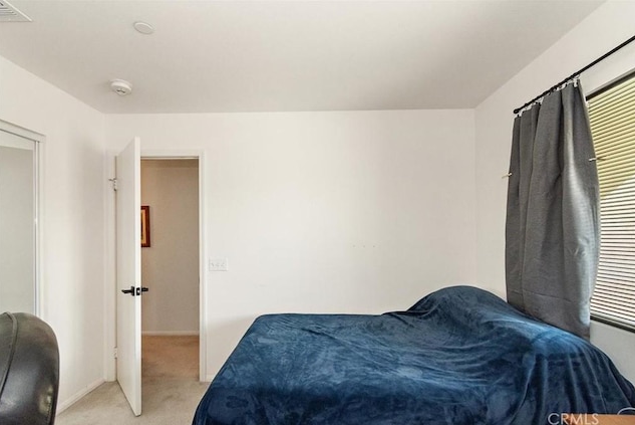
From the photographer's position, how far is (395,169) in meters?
2.92

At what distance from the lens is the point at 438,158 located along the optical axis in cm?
291

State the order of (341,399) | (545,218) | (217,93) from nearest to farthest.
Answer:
1. (341,399)
2. (545,218)
3. (217,93)

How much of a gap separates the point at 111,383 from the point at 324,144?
2.94 m

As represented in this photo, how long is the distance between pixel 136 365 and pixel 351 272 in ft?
6.10

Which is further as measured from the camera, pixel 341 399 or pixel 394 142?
pixel 394 142

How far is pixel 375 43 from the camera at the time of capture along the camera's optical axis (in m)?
1.86

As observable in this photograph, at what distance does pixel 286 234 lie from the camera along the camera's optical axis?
9.60 feet

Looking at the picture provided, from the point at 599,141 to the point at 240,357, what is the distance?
228 centimetres

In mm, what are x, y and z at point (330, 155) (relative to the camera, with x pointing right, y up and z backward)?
(124, 536, -2932)

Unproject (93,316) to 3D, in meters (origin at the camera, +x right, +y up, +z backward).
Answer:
(-1.99, -0.93, -2.77)

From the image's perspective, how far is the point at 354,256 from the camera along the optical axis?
2907 mm

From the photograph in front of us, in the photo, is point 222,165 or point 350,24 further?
point 222,165

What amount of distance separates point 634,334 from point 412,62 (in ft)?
6.15

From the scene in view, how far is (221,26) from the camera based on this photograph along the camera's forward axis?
169 centimetres

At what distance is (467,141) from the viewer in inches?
114

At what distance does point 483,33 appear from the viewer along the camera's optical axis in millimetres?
1776

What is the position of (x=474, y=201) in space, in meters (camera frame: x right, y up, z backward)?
(1.46, 0.10, -2.88)

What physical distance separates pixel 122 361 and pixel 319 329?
5.88 feet

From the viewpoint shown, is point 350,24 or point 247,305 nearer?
point 350,24

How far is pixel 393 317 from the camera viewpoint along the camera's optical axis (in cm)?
249

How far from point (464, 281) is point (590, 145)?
1.61m

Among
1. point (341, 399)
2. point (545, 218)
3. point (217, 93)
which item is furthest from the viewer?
point (217, 93)
